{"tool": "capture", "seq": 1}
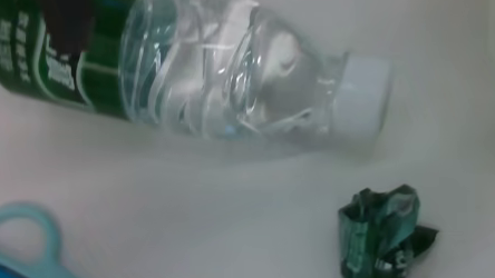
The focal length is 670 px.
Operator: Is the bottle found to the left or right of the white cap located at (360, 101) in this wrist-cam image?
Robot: left
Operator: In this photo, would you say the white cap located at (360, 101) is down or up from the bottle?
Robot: down
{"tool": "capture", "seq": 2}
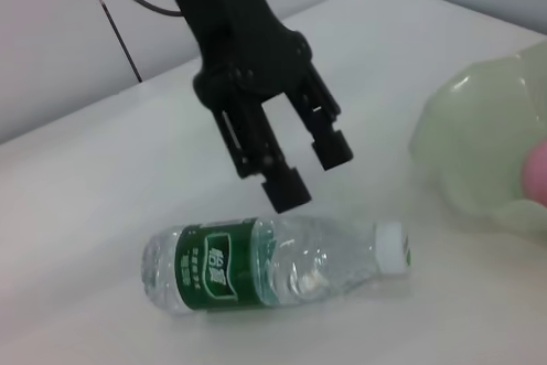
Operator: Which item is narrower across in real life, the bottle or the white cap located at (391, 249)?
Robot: the white cap
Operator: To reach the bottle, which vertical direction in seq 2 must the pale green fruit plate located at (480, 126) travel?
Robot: down
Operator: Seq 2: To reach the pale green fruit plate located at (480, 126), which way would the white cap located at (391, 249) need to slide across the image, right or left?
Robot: right
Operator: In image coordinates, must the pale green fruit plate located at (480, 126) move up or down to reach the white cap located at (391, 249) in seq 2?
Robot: down
